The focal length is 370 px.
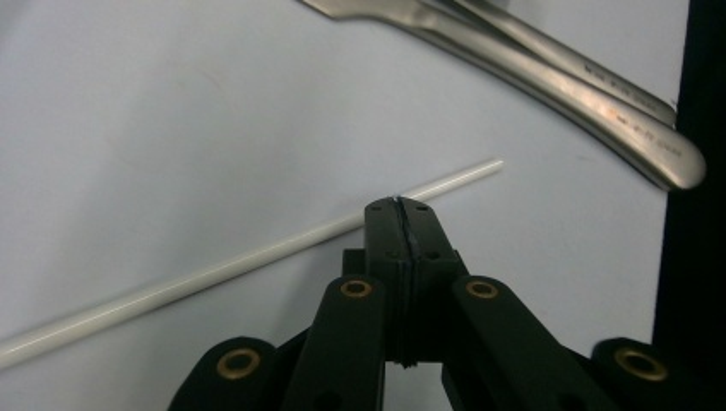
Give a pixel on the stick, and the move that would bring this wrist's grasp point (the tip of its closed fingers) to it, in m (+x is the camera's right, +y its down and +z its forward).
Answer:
[214,271], offset (-0.055, 0.013, 0.001)

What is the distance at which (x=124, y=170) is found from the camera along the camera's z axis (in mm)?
120

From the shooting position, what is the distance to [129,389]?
0.106m

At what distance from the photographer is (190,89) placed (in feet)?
0.416

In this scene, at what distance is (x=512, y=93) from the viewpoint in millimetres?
133

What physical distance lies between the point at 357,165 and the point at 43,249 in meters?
0.100

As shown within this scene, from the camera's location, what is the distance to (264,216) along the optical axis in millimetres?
119

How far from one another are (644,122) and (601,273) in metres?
0.054

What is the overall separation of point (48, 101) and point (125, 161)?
0.113ft

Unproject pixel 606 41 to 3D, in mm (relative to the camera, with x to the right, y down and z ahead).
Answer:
(93, -63, 141)

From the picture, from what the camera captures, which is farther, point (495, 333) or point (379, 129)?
point (379, 129)

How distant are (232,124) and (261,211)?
32 mm

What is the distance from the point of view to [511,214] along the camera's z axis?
124mm

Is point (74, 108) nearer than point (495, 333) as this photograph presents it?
No

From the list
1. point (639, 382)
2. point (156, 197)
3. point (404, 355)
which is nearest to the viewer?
point (639, 382)

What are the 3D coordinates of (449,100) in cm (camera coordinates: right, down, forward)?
(3.1, -3.8, 13.2)

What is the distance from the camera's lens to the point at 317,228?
11.9cm

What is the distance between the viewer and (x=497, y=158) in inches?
5.05
